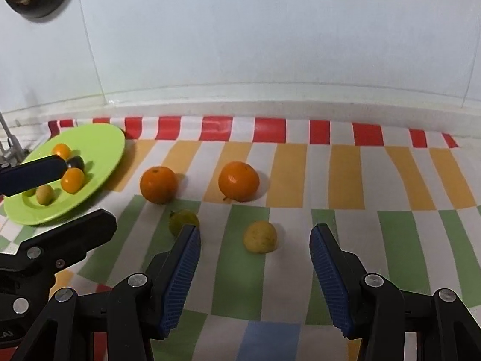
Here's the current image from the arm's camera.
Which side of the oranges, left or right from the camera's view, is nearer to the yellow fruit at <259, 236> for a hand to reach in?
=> right
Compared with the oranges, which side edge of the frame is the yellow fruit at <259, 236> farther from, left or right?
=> left
